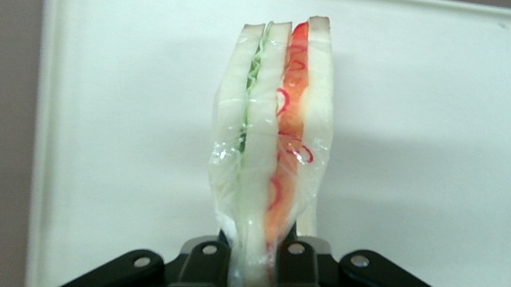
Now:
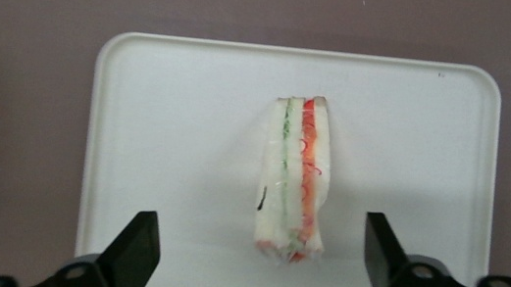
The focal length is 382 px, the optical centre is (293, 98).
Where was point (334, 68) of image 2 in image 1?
[368, 11]
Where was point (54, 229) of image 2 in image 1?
[1, 209]
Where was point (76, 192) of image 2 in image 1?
[29, 163]
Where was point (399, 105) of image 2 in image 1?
[449, 63]
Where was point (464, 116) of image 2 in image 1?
out of view
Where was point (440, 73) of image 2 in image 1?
[504, 23]
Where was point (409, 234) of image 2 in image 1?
[450, 224]
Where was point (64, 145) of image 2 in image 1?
[10, 103]
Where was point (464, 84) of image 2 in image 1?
out of view
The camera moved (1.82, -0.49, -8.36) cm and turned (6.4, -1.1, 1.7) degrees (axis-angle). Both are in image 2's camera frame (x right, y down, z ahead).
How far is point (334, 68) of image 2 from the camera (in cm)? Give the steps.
Match in image 1: (368, 11)
Lens distortion: small
With the camera's turn undone = (368, 11) rotated by (-6.4, 1.1, -1.7) degrees = (372, 52)
Shift in x = 372 - 334 = 38 px
Pixels from centre = 372 - 293 = 79 px
Depth = (focal length * move right - pixels from centre * move ahead) / shift = (382 * 1.82 - 79 * (-8.36)) / 38 = (695.24 - (-660.44)) / 38 = 1355.68 / 38 = 35.7 cm
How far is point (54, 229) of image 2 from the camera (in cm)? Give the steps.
Match in image 1: (1, 209)
Lens distortion: small
With the camera's turn undone = (1, 209) rotated by (-6.4, 1.1, -1.7) degrees = (5, 264)
Shift in x = 5 - 54 = -49 px
Pixels from centre = 5 - 293 = -288 px
Depth = (focal length * move right - pixels from centre * move ahead) / shift = (382 * 1.82 - (-288) * (-8.36)) / (-49) = (695.24 - 2407.68) / (-49) = -1712.44 / (-49) = 34.9 cm
